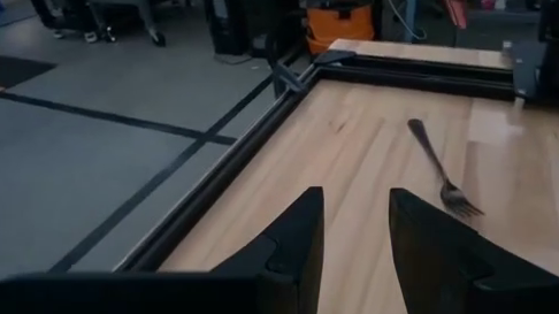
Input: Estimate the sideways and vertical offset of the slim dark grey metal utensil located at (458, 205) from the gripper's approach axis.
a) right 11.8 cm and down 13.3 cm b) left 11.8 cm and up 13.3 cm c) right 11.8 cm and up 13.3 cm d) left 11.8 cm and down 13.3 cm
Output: a
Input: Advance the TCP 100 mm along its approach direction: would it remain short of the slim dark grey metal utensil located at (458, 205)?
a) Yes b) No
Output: a
